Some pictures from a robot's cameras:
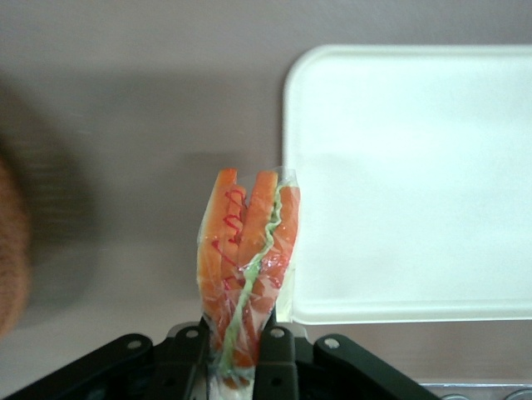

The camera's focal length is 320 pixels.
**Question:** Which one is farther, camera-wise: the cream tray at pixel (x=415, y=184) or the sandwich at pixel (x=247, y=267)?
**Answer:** cream tray

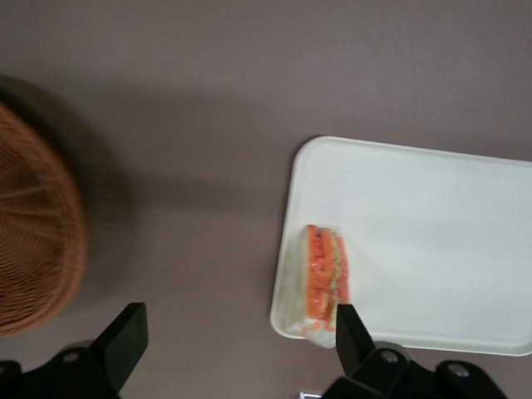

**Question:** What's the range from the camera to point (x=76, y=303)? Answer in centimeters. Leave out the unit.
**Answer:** 41.0

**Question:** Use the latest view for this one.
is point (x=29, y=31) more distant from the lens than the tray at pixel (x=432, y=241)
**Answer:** No

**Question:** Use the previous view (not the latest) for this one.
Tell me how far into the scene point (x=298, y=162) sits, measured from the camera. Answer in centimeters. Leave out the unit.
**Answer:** 27.2

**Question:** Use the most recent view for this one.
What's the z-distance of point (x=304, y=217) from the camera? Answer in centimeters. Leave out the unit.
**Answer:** 36.9

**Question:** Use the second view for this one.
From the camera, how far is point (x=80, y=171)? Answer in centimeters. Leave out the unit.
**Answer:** 34.8

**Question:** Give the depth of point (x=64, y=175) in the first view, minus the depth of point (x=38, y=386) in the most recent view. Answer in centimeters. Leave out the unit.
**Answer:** 17.6

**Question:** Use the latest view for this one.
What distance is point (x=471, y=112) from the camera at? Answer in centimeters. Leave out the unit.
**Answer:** 33.1

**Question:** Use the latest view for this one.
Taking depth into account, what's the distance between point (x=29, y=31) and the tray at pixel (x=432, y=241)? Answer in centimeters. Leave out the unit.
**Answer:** 47.4

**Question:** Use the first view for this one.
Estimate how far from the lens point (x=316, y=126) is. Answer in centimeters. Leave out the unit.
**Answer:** 26.0

